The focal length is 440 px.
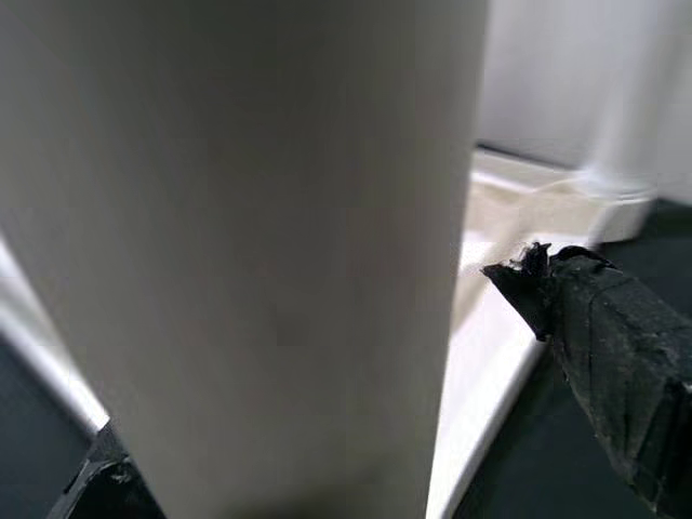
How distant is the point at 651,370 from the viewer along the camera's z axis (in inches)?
2.44

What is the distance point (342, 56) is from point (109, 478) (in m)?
0.063

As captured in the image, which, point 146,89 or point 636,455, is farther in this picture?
point 636,455

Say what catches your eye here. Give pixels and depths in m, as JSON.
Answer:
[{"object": "leg", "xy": [261, 249], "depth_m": 0.047}]

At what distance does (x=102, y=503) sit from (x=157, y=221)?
0.145ft

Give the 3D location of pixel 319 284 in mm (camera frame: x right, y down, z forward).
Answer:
(-3, 3, 50)

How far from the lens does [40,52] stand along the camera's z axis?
4.4 centimetres

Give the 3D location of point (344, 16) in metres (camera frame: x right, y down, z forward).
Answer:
(0.000, -0.023, 0.043)

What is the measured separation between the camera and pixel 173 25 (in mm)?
41

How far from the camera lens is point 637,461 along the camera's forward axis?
0.065 meters

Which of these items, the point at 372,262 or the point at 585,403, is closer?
the point at 372,262

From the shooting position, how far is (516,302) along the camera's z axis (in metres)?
0.091

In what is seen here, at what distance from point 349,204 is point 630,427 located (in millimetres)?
56

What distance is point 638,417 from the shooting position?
65 mm

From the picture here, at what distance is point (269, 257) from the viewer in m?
0.047

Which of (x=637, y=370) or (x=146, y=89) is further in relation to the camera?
(x=637, y=370)

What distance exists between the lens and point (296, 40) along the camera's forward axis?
4.2cm

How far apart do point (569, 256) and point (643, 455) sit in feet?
0.126
